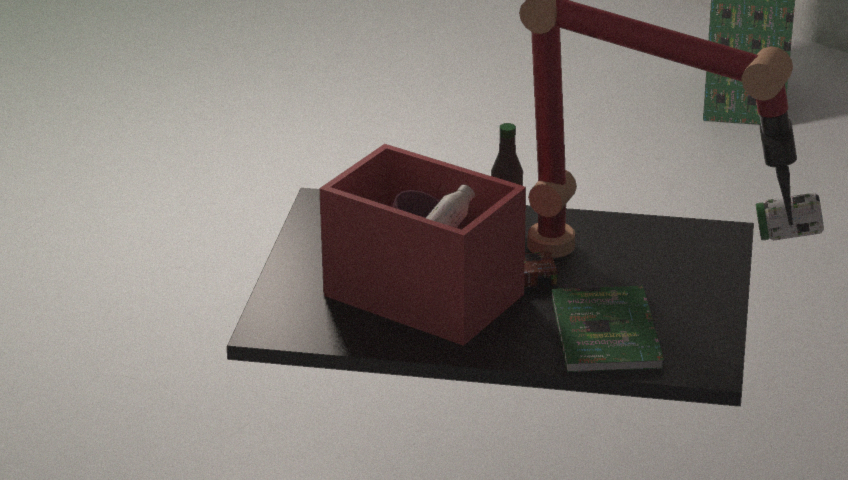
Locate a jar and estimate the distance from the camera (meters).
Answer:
(801, 217), 3.539 meters

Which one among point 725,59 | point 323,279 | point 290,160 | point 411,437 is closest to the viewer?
point 725,59

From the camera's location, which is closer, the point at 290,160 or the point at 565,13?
the point at 565,13

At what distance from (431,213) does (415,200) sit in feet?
0.362

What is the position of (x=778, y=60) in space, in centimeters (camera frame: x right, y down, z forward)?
(59.0, -29.9, 341.6)

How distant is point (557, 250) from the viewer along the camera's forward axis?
3.780m

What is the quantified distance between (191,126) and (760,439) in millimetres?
2002

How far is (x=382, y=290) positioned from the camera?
359.7cm

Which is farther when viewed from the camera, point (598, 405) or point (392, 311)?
point (598, 405)

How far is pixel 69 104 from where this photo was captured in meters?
5.763

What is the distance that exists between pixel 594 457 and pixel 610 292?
2.461ft

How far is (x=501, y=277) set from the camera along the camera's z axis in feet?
11.783

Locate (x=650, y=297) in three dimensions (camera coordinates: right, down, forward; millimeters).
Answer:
(405, 103, 3673)

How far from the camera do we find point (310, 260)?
3.793 m

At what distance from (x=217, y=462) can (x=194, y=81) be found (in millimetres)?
1840

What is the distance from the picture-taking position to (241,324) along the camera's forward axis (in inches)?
141.97

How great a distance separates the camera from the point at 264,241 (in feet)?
16.723

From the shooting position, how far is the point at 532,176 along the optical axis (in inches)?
211.69
